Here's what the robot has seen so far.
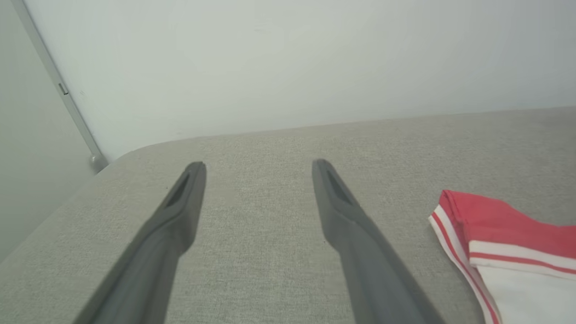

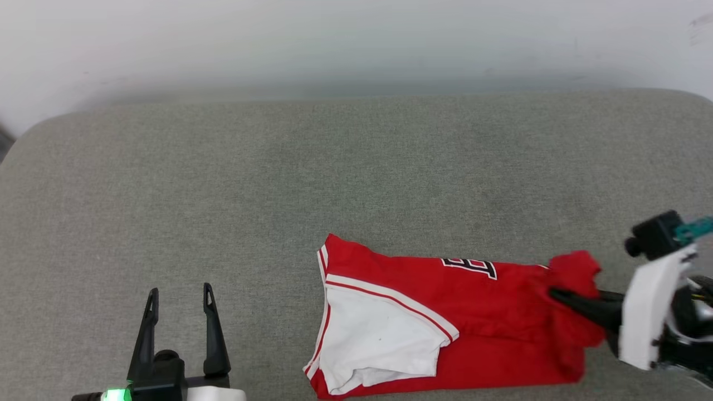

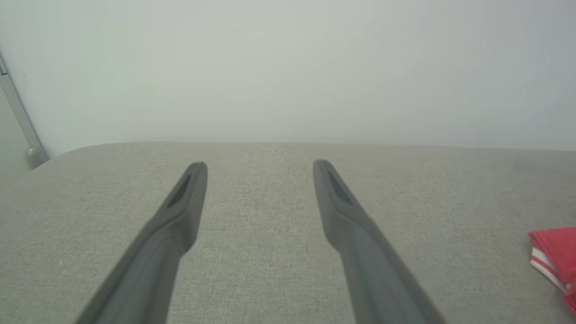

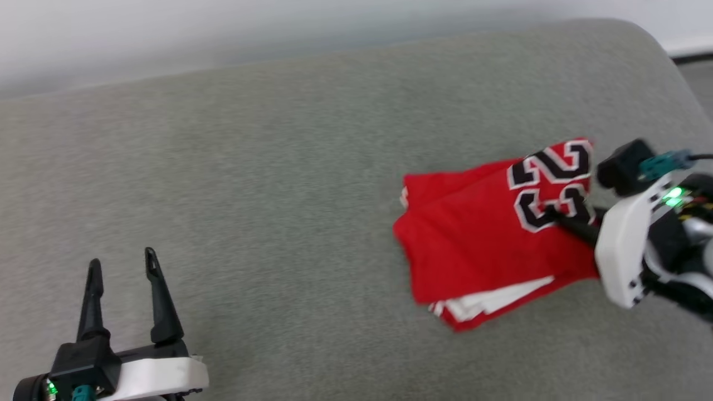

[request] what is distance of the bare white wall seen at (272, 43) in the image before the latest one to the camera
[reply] 540 millimetres.
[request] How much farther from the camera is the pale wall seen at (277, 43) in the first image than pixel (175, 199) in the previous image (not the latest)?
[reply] 506 millimetres.
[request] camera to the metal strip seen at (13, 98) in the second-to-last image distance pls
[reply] 605 millimetres.
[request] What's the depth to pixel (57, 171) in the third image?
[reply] 377 millimetres.
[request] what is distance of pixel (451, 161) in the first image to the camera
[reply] 331 millimetres.
